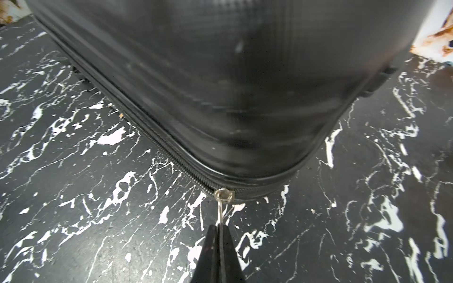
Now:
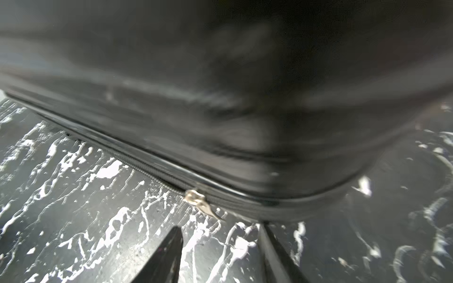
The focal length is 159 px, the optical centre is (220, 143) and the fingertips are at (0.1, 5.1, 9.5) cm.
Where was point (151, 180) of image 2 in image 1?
[158, 149]
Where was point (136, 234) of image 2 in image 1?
[145, 194]
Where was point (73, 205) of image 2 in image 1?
[72, 168]
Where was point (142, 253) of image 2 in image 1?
[152, 209]
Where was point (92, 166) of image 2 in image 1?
[91, 133]
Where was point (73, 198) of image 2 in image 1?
[72, 162]
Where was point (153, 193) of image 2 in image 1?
[160, 160]
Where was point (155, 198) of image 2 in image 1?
[162, 164]
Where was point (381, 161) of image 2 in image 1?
[341, 145]
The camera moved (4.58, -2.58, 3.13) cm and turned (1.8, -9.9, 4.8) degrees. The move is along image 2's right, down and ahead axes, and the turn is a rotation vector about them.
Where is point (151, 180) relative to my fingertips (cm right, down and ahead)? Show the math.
In image 1: (158, 149)
Lens distortion: small
Corrected for the turn = (158, 149) rotated by (-1.8, 9.9, -4.8) degrees = (189, 157)
Parallax in x = 189 - 151 = 38 px
Pixels from centre = 189 - 220 = -31 px
Depth = (focal length * move right - pixels from centre * move ahead) / parallax = (159 * 4.58 - (-31) * 3.13) / 38 = (728.22 - (-97.03)) / 38 = 825.25 / 38 = 21.7 cm
Right of the camera: about -9.5 cm
Down from the camera: about 4.8 cm
Offset = (right, down, depth) - fingertips = (-9.5, 4.8, 21.7) - (0.1, 5.1, 9.5) = (-9.6, -0.3, 12.2) cm
Between the fingers? no
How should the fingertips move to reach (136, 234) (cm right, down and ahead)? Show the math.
In image 1: (145, 194)
Lens distortion: small
Corrected for the turn = (145, 194) rotated by (-1.8, 9.9, -4.8) degrees = (180, 201)
Parallax in x = 180 - 136 = 44 px
Pixels from centre = 180 - 220 = -40 px
Depth = (focal length * move right - pixels from centre * move ahead) / parallax = (159 * 4.58 - (-40) * 3.13) / 44 = (728.22 - (-125.2)) / 44 = 853.42 / 44 = 19.4 cm
Right of the camera: about -10.2 cm
Down from the camera: about 10.4 cm
Offset = (right, down, depth) - fingertips = (-10.2, 10.4, 19.4) - (0.1, 5.1, 9.5) = (-10.3, 5.3, 9.9) cm
Between the fingers? no
